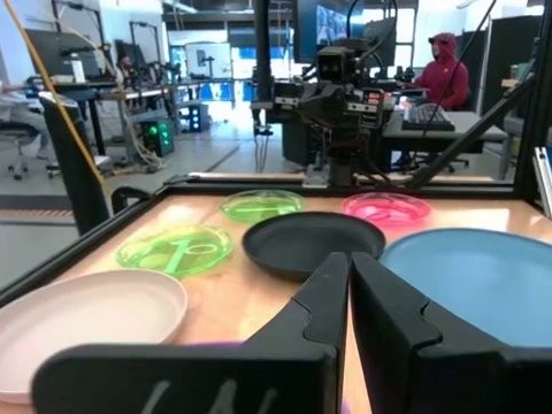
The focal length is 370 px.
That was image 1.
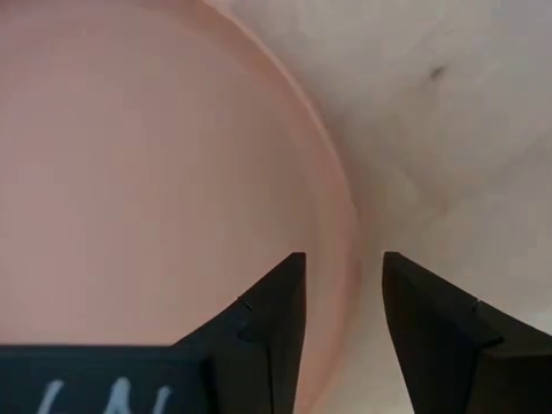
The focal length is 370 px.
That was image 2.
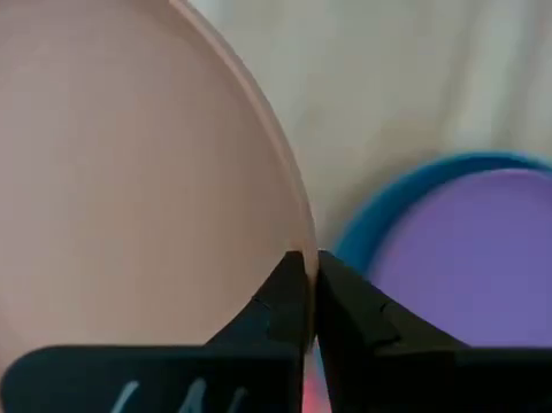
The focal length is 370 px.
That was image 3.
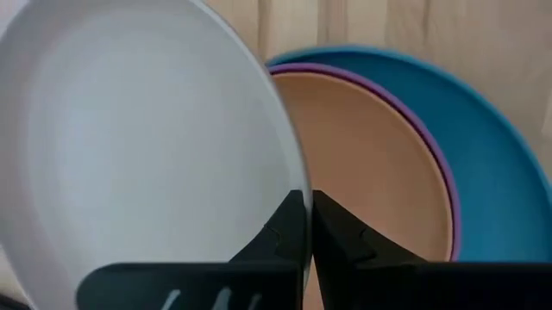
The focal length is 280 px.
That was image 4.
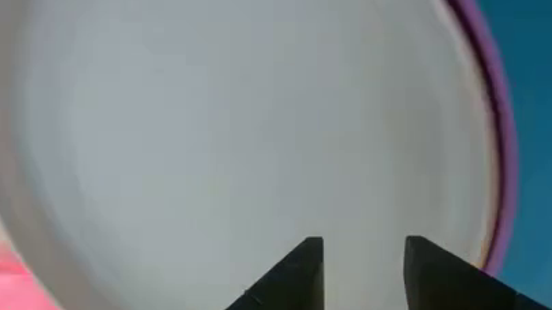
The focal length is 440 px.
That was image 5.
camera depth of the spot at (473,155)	0.14 m
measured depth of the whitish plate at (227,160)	0.18 m
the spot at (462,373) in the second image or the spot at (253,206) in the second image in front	the spot at (462,373) in the second image
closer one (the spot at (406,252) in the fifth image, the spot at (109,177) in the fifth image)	the spot at (406,252) in the fifth image
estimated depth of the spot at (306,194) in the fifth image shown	0.17 m
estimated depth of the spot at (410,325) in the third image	0.06 m
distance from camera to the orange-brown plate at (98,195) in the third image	0.13 m
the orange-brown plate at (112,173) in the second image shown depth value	0.13 m
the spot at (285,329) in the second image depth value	0.07 m
